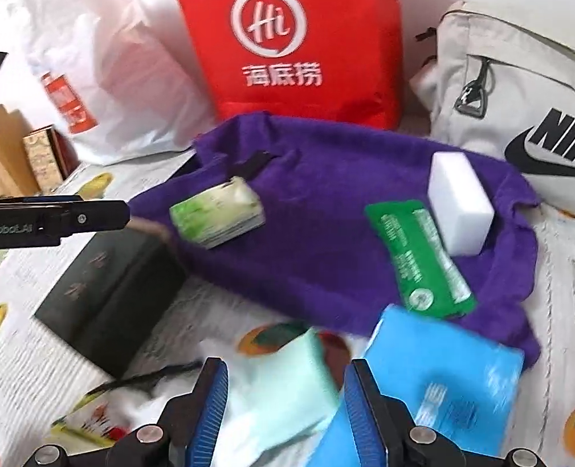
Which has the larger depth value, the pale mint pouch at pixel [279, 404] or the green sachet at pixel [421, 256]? The green sachet
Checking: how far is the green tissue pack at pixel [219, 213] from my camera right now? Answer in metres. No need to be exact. 0.31 metres
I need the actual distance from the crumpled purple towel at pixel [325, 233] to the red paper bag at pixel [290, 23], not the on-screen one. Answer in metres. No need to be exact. 0.22 metres
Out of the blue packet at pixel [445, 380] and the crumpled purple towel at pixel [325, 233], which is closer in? The blue packet
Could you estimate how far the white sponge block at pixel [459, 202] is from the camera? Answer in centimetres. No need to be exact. 24 centimetres
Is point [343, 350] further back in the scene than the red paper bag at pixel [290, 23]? No
